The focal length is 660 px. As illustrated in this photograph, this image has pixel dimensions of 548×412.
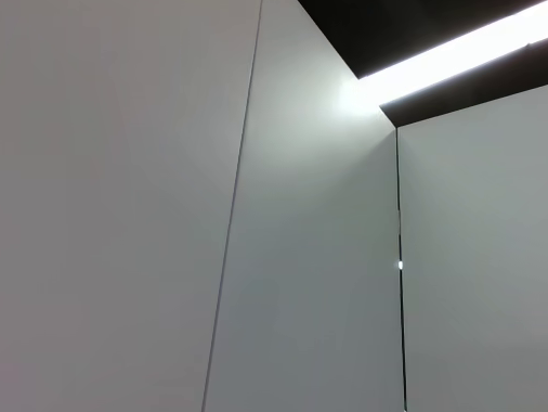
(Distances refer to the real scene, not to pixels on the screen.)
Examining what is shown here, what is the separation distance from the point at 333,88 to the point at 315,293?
33.9 cm

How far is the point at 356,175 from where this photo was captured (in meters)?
0.987

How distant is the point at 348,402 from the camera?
800mm

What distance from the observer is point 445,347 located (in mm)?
944

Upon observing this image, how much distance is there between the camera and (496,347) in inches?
35.30

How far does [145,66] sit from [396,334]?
0.574 meters

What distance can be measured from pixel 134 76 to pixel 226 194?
15.3 cm

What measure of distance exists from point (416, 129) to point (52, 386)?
865 millimetres

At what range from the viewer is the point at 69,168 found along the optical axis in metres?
0.510

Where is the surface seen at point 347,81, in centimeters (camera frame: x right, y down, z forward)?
(11.5, -19.5, 103.6)

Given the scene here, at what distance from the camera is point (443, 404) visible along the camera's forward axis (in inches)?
35.63

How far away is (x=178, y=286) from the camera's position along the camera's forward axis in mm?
583

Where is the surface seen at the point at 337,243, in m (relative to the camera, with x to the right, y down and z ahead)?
(0.084, 0.050, 0.875)

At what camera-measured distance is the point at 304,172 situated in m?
0.838

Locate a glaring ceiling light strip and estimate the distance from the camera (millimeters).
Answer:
(514,29), 2650 millimeters

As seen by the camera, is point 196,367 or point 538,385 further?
point 538,385

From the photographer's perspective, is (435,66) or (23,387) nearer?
(23,387)
